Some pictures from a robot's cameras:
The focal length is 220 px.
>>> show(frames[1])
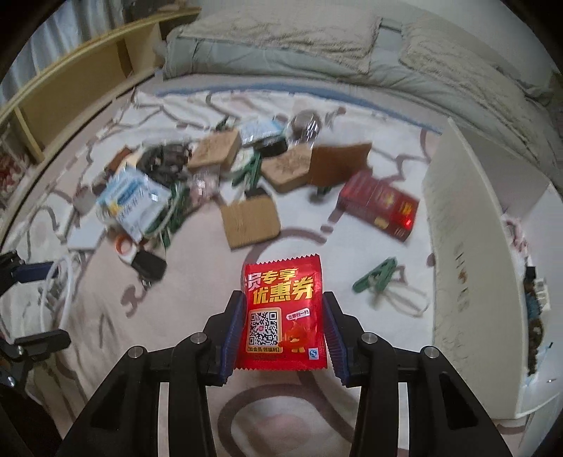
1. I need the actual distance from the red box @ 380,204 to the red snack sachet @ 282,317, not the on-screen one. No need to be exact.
Approximately 0.17 m.
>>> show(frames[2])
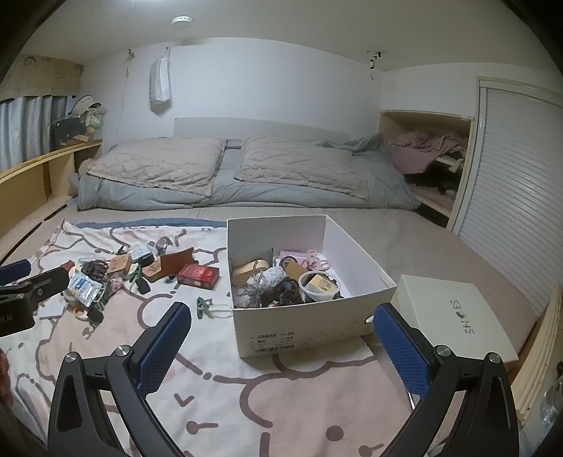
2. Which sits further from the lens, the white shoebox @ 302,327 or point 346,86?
The more distant is point 346,86.
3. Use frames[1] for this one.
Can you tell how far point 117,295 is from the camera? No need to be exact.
I'd estimate 0.18 m.
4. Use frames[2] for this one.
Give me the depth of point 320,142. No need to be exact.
It's roughly 1.26 m from the lens.
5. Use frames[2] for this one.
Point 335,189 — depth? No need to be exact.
Point 335,189 sits about 1.02 m away.
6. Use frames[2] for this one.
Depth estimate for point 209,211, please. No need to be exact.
It's 0.87 m away.
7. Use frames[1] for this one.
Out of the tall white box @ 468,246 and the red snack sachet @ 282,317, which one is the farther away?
It's the tall white box.
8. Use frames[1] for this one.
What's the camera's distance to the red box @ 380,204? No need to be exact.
The depth is 0.21 m.
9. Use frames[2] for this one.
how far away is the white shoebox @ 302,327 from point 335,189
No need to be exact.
Estimated: 0.85 m.
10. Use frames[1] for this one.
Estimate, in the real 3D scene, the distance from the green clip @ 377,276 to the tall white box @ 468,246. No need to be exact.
It's about 0.09 m.
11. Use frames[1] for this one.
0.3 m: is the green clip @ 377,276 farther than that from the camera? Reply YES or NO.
NO
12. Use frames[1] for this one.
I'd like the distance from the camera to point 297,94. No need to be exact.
Maybe 0.35 m.
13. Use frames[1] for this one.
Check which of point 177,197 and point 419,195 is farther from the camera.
point 419,195
